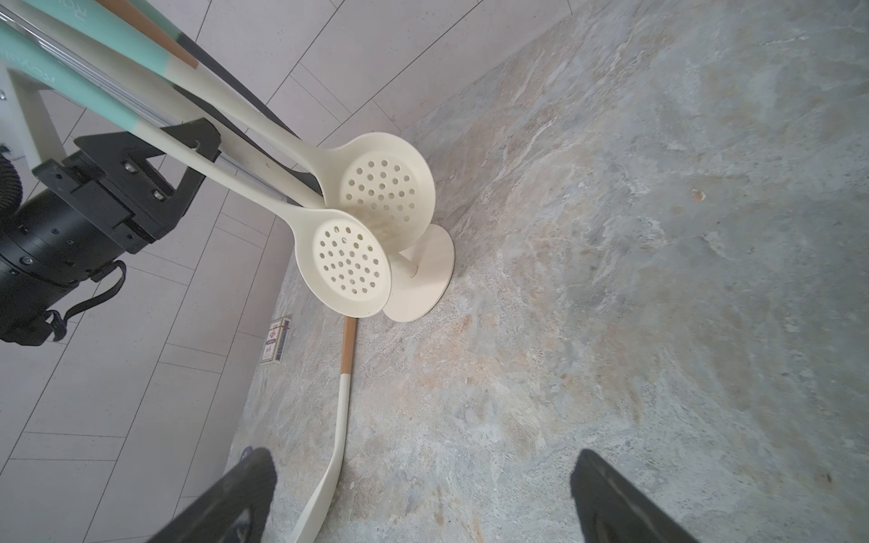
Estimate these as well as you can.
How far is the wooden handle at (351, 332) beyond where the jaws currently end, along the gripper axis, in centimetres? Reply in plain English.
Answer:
The wooden handle at (351, 332) lies ahead of the gripper tips, along the gripper axis, by 33.6 cm.
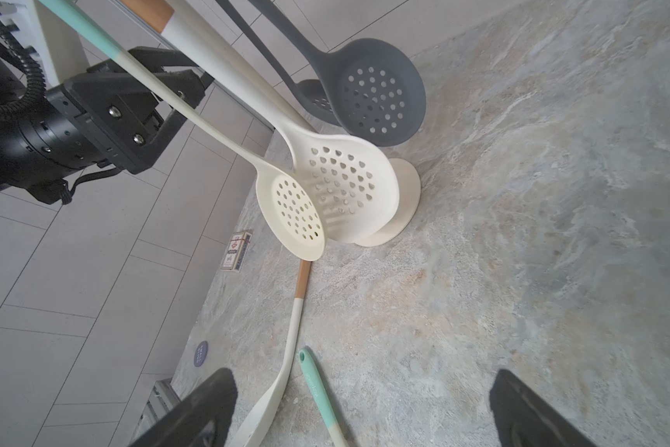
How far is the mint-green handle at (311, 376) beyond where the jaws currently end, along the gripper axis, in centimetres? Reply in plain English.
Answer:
The mint-green handle at (311, 376) lies ahead of the gripper tips, along the gripper axis, by 17.1 cm.
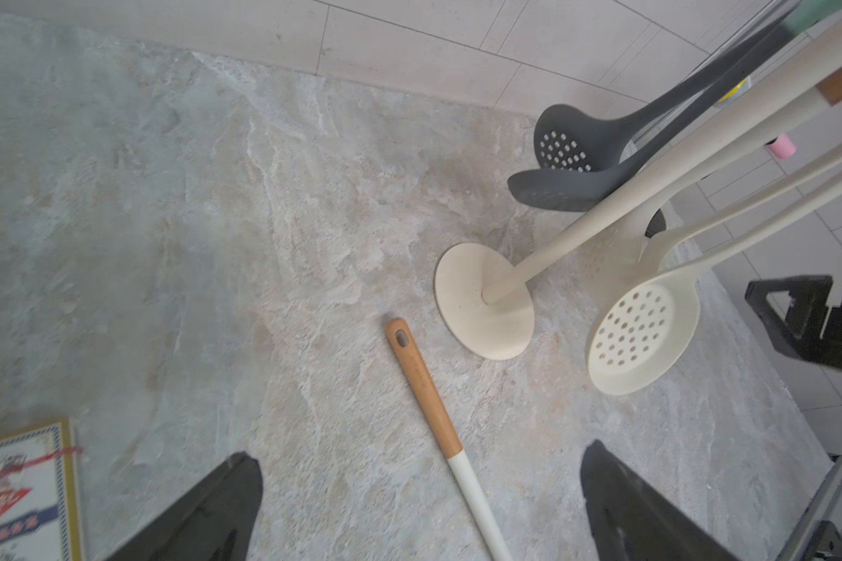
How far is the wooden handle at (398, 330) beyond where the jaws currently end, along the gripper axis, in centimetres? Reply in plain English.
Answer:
The wooden handle at (398, 330) lies ahead of the gripper tips, along the gripper axis, by 19.9 cm.
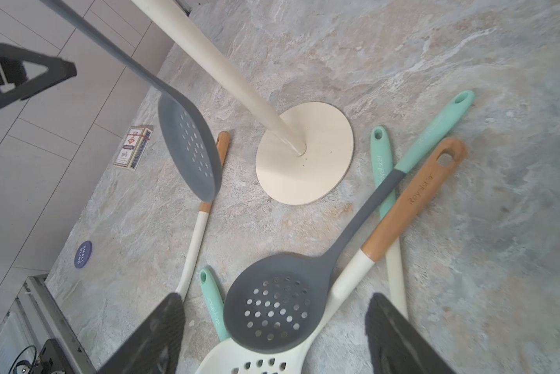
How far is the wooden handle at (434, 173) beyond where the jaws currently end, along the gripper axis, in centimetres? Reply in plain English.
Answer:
The wooden handle at (434, 173) lies ahead of the gripper tips, along the gripper axis, by 14.0 cm.
